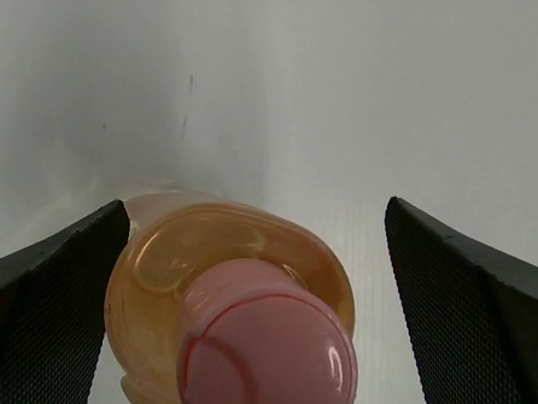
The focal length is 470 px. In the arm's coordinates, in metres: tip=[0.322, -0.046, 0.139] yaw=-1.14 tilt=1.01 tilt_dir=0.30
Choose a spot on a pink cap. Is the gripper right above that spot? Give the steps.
Pink cap: at (265, 367)
Where the gripper would land: (214, 208)
Offset right in the picture ≈ -0.008 m (as if seen from straight overhead; perspective puts the point's pixel right of the landing spot)
Offset up in the picture ≈ -0.030 m
Picture right, in the arm's axes = (cos(yaw), sin(yaw)) = (cos(-1.14), sin(-1.14)) = (0.418, -0.909)
Picture up, in the arm's axes = (-sin(yaw), cos(yaw)) = (0.909, 0.418)
Move = offset right × picture right + offset up × picture up = -0.008 × (0.418, -0.909) + (-0.030) × (0.909, 0.418) = (-0.031, -0.005) m
Target = tip + move = (0.322, -0.046) + (-0.031, -0.005) = (0.291, -0.051) m
Distance to move = √((-0.031)² + (-0.005)²) = 0.031 m
Lined up (within 0.02 m)? 0.031 ≥ 0.02, so no
